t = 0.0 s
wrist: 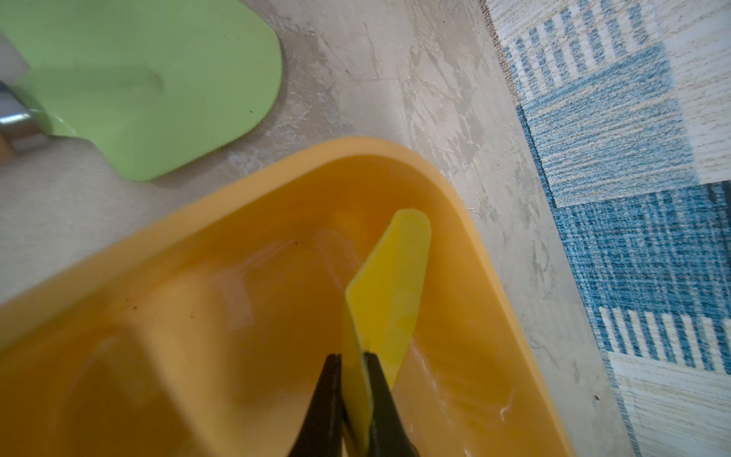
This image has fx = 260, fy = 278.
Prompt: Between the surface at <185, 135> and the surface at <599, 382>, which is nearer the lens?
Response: the surface at <185, 135>

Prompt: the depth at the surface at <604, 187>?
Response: 0.281 m

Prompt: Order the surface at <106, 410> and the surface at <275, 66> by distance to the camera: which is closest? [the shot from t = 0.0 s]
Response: the surface at <106, 410>

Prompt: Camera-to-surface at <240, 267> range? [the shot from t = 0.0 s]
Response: 0.111 m

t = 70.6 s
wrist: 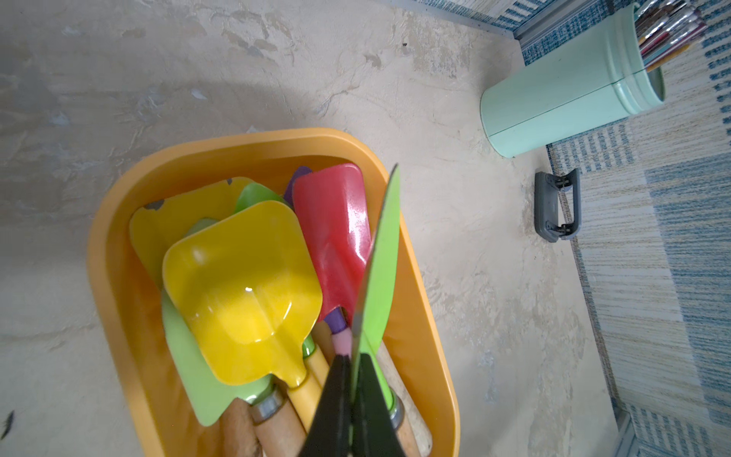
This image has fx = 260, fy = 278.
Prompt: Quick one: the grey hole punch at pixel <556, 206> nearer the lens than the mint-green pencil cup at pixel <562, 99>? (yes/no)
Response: no

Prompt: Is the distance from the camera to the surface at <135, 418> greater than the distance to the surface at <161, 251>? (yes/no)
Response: no

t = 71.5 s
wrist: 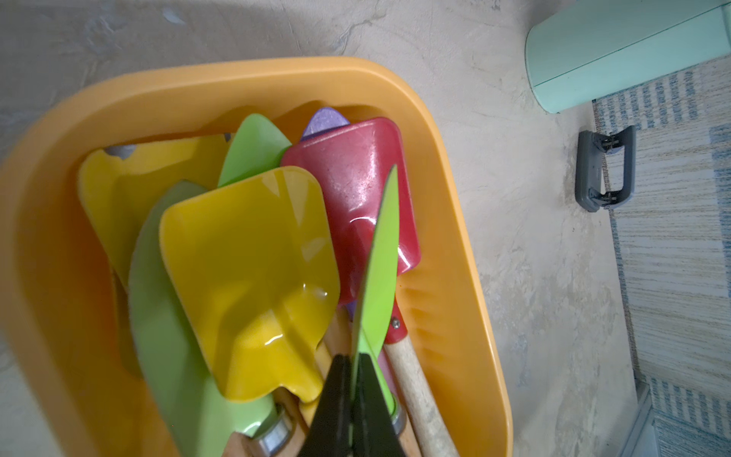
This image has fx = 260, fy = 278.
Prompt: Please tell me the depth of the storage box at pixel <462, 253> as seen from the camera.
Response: 0.142 m

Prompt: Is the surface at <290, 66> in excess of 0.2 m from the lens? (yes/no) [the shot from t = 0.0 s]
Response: no

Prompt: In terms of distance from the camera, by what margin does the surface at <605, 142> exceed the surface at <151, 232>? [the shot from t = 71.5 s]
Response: 0.286 m

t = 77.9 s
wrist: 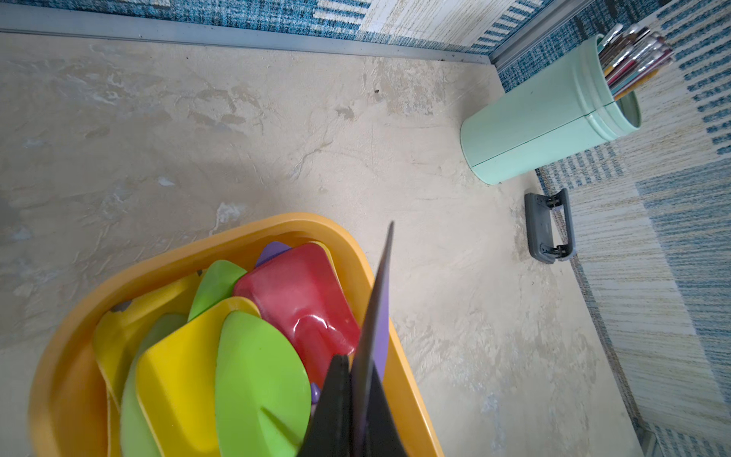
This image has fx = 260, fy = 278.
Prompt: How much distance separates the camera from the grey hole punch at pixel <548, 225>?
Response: 0.420 m

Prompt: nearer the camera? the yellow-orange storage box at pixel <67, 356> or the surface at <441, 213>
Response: the yellow-orange storage box at pixel <67, 356>

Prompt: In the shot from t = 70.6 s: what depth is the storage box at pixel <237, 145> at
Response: 0.132 m

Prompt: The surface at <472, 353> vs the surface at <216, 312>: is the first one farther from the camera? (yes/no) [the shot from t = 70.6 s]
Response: yes

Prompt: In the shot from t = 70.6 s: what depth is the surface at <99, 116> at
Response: 0.154 m

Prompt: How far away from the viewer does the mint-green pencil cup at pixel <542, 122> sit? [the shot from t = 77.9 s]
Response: 0.289 m

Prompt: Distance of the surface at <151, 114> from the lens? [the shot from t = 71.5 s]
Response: 0.083 m

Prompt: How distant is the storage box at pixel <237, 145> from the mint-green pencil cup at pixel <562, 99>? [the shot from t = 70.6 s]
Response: 0.357 m

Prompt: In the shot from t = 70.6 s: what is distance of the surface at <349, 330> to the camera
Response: 0.187 m

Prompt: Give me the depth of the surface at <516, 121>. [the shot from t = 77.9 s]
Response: 0.311 m

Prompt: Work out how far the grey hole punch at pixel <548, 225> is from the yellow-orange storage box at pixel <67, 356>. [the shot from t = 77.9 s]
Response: 0.541 m

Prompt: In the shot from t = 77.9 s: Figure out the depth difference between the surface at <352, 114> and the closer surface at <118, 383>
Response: 0.168 m

